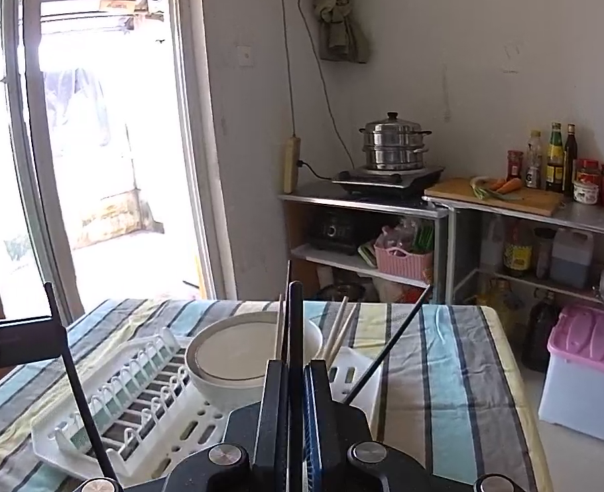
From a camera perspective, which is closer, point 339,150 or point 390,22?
point 390,22

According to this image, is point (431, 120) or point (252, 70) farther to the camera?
point (431, 120)

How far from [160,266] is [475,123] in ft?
7.65

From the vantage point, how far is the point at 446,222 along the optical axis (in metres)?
1.29

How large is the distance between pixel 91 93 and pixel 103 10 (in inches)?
28.27

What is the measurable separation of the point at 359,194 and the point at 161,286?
1.61 m

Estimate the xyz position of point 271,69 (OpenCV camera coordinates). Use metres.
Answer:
(-0.121, -0.729, 1.574)

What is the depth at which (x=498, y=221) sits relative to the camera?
4.743 ft

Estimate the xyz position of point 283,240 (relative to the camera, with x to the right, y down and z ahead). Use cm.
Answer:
(-8.1, -2.3, 179.1)

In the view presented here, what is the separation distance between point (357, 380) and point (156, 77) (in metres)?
3.17

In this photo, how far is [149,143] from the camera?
316.5 centimetres

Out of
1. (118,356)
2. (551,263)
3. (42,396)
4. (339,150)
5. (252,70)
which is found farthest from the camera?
(339,150)

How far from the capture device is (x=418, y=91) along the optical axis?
1.67m

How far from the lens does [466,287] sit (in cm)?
146.3

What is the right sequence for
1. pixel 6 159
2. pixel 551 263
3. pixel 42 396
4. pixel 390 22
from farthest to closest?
pixel 390 22 → pixel 551 263 → pixel 6 159 → pixel 42 396

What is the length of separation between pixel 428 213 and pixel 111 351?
1017mm

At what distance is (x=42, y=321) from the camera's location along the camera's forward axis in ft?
0.51

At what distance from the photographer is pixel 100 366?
53.0 cm

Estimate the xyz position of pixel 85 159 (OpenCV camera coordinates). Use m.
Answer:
(-1.634, -0.682, 2.754)

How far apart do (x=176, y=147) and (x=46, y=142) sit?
574 mm

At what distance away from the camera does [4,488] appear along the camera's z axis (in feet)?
0.99

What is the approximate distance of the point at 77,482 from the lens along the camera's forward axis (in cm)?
33.0
